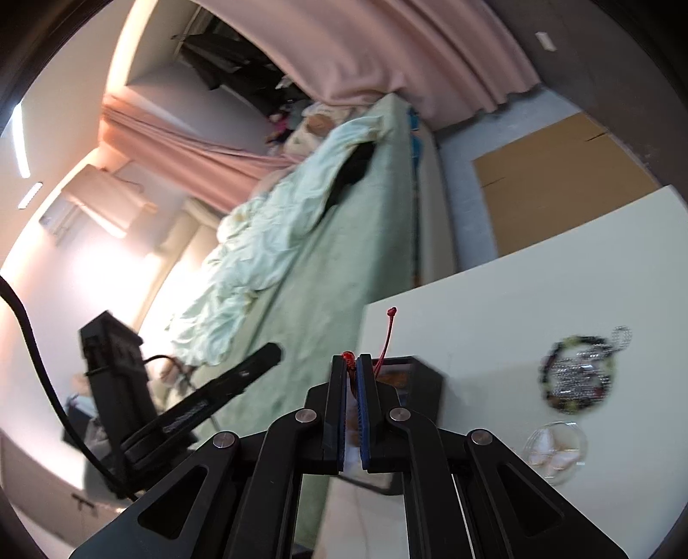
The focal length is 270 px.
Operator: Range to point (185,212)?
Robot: 207.2 centimetres
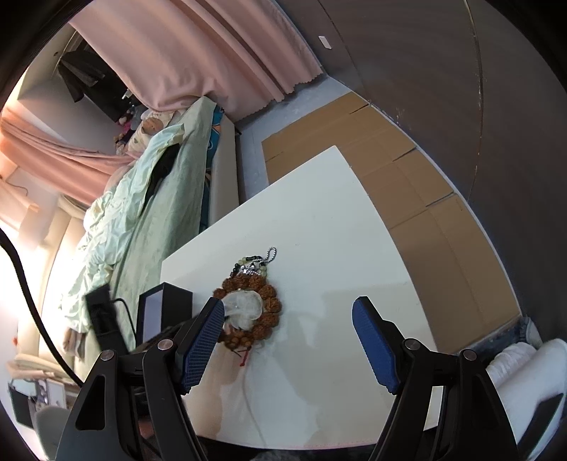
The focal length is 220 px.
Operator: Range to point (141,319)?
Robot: 32.1 centimetres
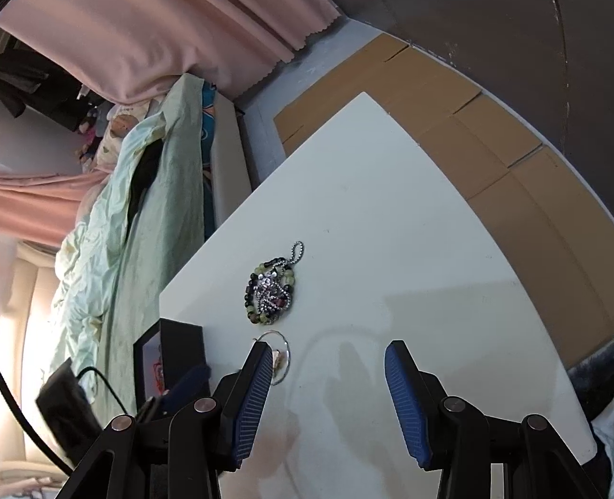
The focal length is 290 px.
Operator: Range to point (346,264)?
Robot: 22.6 centimetres
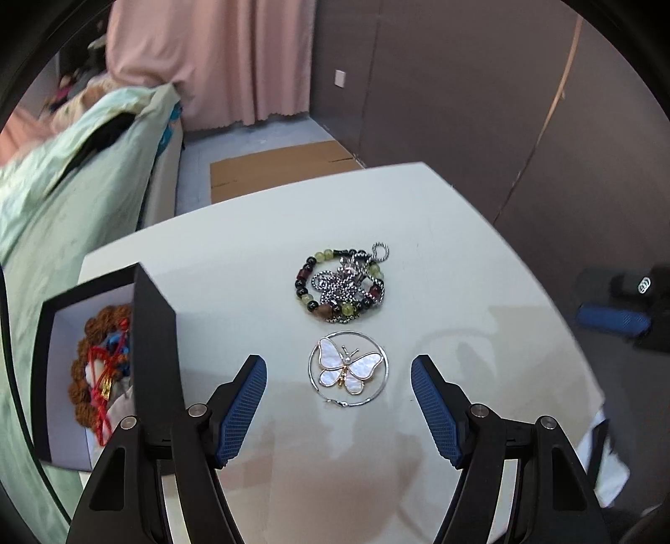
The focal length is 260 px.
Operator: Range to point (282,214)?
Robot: 22.8 centimetres
